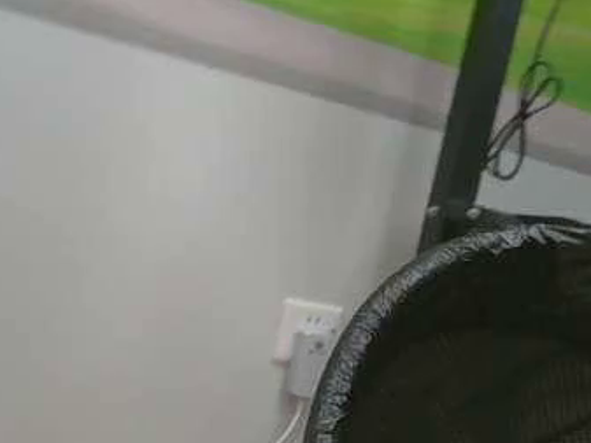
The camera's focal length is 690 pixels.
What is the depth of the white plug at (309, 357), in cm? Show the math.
Actual span: about 9.1 cm
Edges: (300, 398), (316, 330)
Span in pixels = sqrt((316 - 300)^2 + (398 - 330)^2) = 70 px
Depth = focal length * actual span / span in pixels = 690 * 9.1 / 70 = 89.7 cm
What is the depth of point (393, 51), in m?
0.881
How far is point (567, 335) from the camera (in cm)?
26.3
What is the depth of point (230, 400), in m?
0.895
